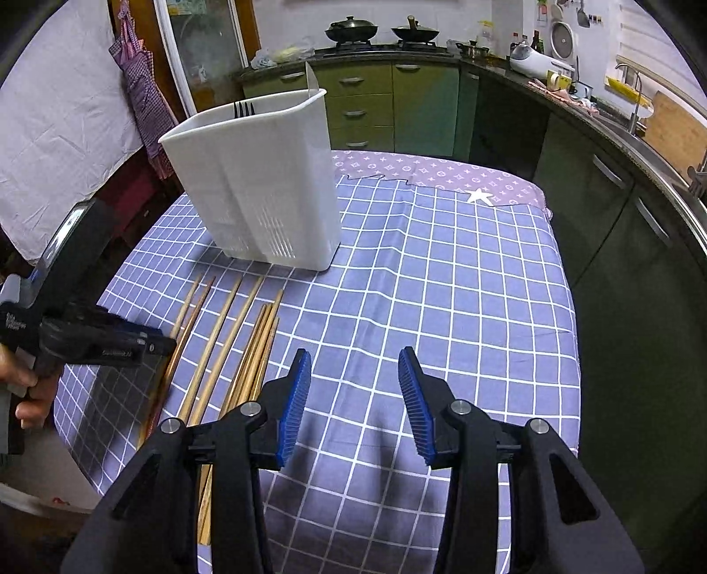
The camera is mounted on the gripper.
Between the point at (504, 377) and the point at (427, 226), which is nearer the lens?
Answer:
The point at (504, 377)
Does the point at (570, 388) fall at a range of less than 300 mm from the camera?
Answer:
Yes
Say the depth of the point at (213, 312). (in millimetres)
Answer:
Approx. 247 mm
So how far away from us is the point at (127, 296) in this picture, in millimetres?
Answer:
Approx. 277 mm
Out of the point at (479, 364) and the point at (336, 477), which one is the farther away?
Answer:
The point at (479, 364)
